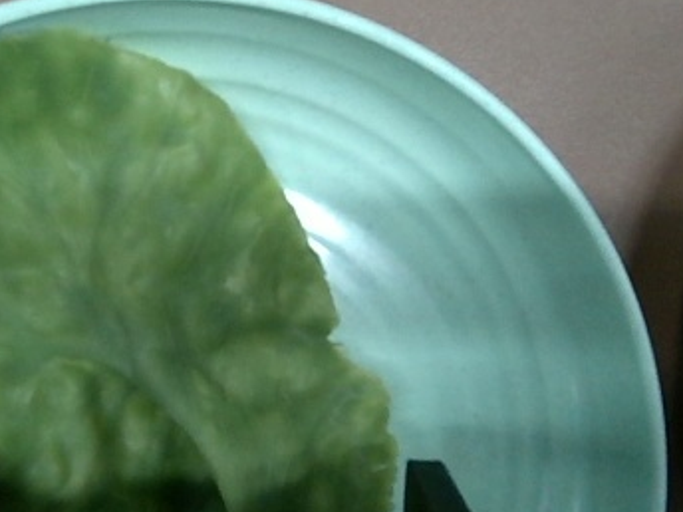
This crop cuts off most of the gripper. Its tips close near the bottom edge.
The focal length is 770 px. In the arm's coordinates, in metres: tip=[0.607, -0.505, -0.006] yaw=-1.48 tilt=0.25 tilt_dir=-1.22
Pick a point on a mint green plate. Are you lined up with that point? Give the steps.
Mint green plate: at (479, 280)
Where the gripper would land: (192, 499)
Offset right in the image ≈ 0.061 m
Offset up in the image ≈ 0.046 m
Image right, in the arm's axes = (cos(yaw), sin(yaw)) = (cos(-1.48), sin(-1.48)) = (0.091, -0.996)
Image up, in the arm's axes = (-sin(yaw), cos(yaw)) = (0.996, 0.091)
Move = offset right * image right + offset up * image up = 0.061 * (0.091, -0.996) + 0.046 * (0.996, 0.091) = (0.051, -0.057) m
New position = tip + move = (0.607, -0.505) + (0.051, -0.057) = (0.658, -0.562) m
Length of the move = sqrt(0.051^2 + (-0.057)^2) = 0.076 m
Lined up (within 0.02 m)? 0.076 >= 0.02, so no
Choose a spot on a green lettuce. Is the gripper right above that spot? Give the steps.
Green lettuce: at (50, 270)
Where the gripper would land: (192, 499)
Offset right in the image ≈ -0.028 m
Offset up in the image ≈ 0.053 m
Image right, in the arm's axes = (cos(yaw), sin(yaw)) = (cos(-1.48), sin(-1.48)) = (0.091, -0.996)
Image up, in the arm's axes = (-sin(yaw), cos(yaw)) = (0.996, 0.091)
Move = offset right * image right + offset up * image up = -0.028 * (0.091, -0.996) + 0.053 * (0.996, 0.091) = (0.050, 0.033) m
New position = tip + move = (0.607, -0.505) + (0.050, 0.033) = (0.657, -0.472) m
Length of the move = sqrt(0.050^2 + 0.033^2) = 0.060 m
Lined up (within 0.02 m)? 0.060 >= 0.02, so no
